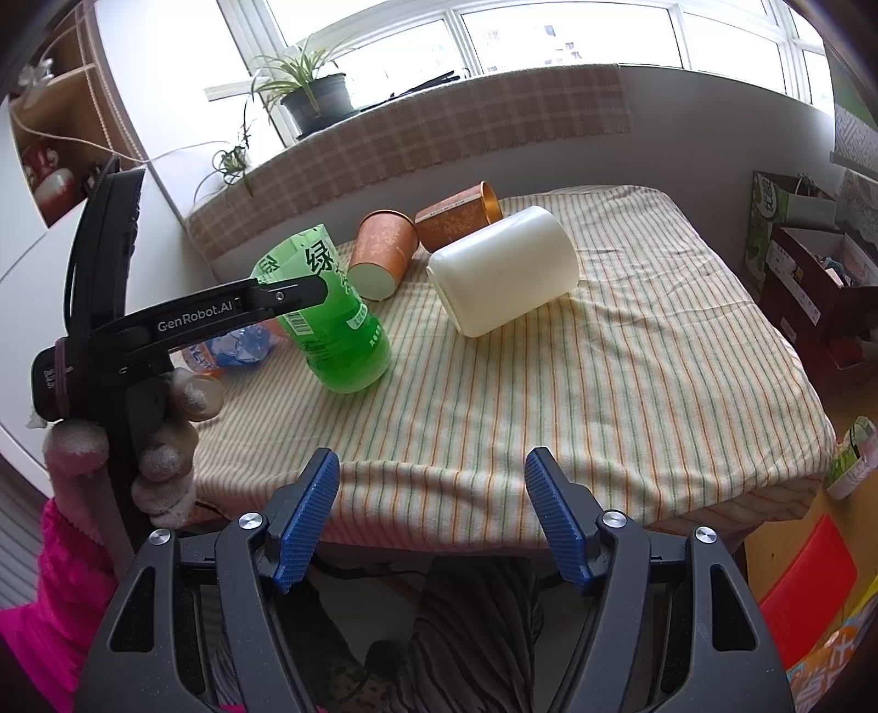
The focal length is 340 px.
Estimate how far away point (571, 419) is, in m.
0.182
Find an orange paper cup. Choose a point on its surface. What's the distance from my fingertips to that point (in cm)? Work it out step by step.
Where the fingertips would meet: at (435, 458), depth ≈ 12.9 cm
Orange paper cup: at (385, 246), depth ≈ 31.8 cm
Ahead = object depth − fingertip depth = 31.8 − 12.9 = 18.9 cm
Right of the fingertips ≈ -4.8 cm
Down from the fingertips ≈ -15.4 cm
Straight-line distance = √(ahead² + right² + down²) = √(18.9² + (-4.8)² + (-15.4)²) = 24.8 cm
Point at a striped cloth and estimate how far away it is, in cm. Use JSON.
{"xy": [659, 387], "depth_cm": 17.0}
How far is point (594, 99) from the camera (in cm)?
35.7
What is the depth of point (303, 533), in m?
0.078
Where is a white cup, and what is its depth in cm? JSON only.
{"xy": [519, 263], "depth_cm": 21.2}
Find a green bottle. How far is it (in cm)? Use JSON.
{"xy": [343, 340], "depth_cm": 22.7}
